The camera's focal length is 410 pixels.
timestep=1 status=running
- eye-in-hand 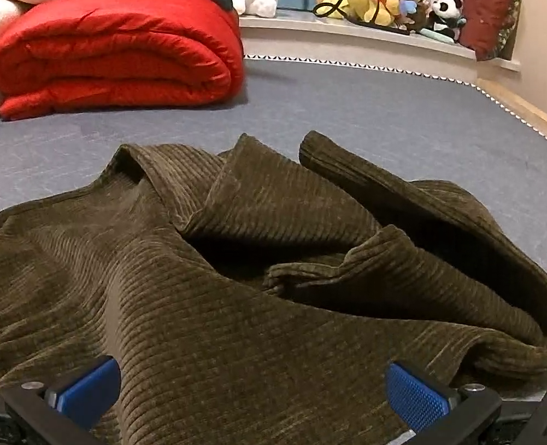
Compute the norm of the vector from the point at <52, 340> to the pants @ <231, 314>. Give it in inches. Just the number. 6.5
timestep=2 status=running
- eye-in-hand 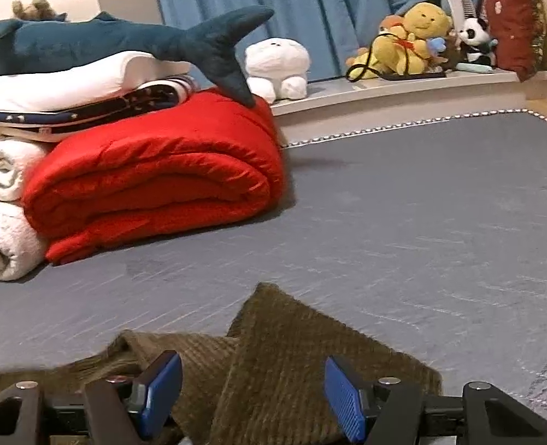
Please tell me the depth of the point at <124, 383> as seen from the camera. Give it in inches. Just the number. 3.6
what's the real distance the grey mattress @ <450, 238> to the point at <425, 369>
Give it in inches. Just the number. 13.4
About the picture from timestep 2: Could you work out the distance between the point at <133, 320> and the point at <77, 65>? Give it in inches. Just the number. 29.0
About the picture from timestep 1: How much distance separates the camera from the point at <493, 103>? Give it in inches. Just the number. 47.1
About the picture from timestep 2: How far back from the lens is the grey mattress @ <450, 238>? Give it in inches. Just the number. 23.4
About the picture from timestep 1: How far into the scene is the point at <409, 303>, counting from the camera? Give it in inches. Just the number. 12.5
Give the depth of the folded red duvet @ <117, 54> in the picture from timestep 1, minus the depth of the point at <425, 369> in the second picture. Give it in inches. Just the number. 18.8
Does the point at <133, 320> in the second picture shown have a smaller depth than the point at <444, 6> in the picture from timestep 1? Yes.
